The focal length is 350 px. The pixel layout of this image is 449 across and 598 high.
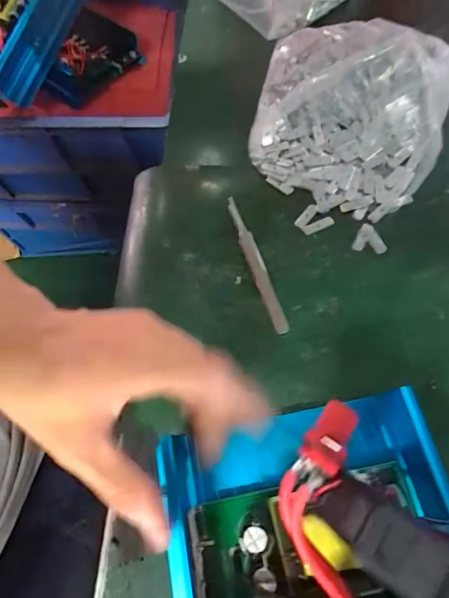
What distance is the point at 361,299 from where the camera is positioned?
268 mm

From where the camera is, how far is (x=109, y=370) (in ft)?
0.528

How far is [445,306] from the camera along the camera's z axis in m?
0.262

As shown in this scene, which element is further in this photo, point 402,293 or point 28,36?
point 28,36

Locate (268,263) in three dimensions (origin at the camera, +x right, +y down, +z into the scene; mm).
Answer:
(35, -29, 283)

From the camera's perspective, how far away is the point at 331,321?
0.263 metres

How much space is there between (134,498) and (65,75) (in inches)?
25.44

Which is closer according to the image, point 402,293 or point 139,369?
point 139,369

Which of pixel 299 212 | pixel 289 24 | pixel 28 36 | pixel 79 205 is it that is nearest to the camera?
pixel 299 212

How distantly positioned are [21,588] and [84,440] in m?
0.244

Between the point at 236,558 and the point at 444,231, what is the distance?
27.5cm

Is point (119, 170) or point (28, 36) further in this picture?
point (119, 170)

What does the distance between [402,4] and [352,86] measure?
9.56 inches

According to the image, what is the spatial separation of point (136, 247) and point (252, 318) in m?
0.121

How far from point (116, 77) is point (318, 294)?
0.566 m

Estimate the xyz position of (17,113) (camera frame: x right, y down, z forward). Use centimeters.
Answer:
(-31.0, -27.8, 53.1)

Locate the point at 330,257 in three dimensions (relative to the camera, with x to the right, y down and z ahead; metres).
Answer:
(0.084, -0.033, 0.281)

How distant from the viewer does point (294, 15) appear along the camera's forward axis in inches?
14.04

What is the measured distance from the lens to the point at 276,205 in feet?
0.985

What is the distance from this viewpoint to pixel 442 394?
0.239 metres

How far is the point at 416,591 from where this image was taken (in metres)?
0.110

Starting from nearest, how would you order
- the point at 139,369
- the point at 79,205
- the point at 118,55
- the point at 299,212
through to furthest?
the point at 139,369, the point at 299,212, the point at 118,55, the point at 79,205

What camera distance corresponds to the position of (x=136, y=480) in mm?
165
